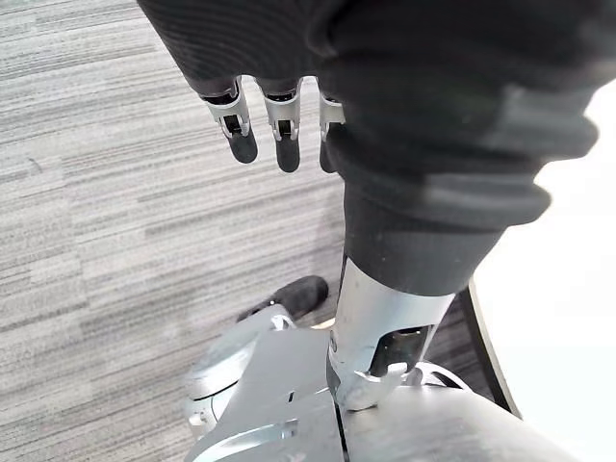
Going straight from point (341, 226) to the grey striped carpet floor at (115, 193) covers 450 mm.
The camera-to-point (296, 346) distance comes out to 186 mm.
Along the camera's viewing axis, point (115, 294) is 525 mm out.
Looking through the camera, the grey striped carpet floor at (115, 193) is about 566 mm away.
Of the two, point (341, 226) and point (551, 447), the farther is point (341, 226).
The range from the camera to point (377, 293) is 77 mm.
